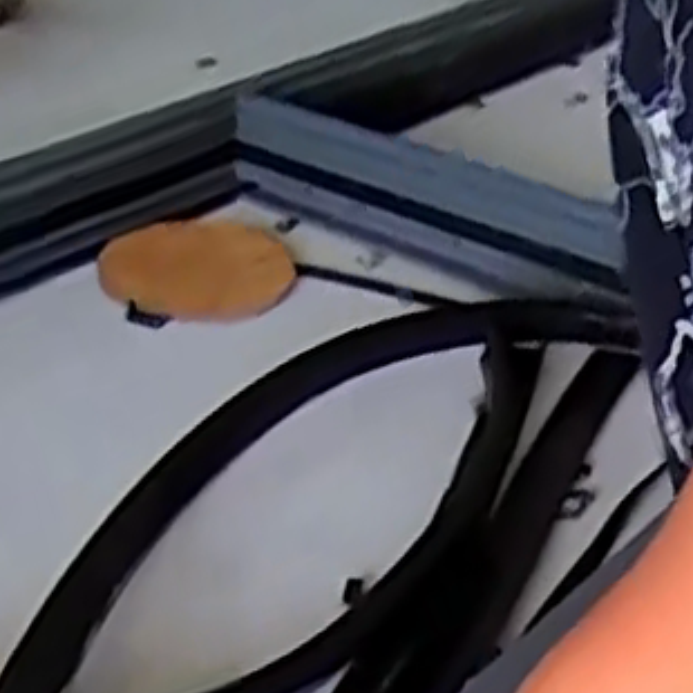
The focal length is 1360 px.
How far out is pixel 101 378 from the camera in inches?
41.10

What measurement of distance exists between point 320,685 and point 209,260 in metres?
0.498

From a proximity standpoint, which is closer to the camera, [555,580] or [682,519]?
[682,519]

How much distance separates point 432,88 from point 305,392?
1.931 feet

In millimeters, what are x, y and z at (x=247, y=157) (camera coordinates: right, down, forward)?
(-83, -156, 1144)

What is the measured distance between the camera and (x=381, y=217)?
1.103 meters

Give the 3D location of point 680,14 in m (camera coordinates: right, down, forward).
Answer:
(0.077, -0.077, 0.333)

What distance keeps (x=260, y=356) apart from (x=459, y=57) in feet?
1.589

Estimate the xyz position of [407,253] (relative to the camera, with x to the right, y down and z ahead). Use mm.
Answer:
(47, -72, 1085)

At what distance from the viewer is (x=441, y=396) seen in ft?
3.016

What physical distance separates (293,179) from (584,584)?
49.6cm

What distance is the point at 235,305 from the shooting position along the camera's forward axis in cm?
106.4

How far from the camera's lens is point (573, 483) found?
2.762ft

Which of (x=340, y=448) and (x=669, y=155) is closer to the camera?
(x=669, y=155)

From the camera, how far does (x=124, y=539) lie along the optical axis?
73.3cm

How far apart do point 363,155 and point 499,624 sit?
1.718 feet

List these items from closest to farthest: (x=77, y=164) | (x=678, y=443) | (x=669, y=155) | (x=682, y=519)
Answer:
(x=682, y=519) < (x=669, y=155) < (x=678, y=443) < (x=77, y=164)

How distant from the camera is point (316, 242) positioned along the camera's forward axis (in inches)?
43.54

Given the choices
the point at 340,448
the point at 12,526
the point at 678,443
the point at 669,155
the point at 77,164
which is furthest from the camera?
the point at 77,164

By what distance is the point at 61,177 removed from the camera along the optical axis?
41.56 inches

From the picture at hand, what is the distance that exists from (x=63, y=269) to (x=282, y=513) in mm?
366

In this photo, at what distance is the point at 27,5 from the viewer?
5.304 feet

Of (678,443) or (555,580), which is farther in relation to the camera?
(555,580)
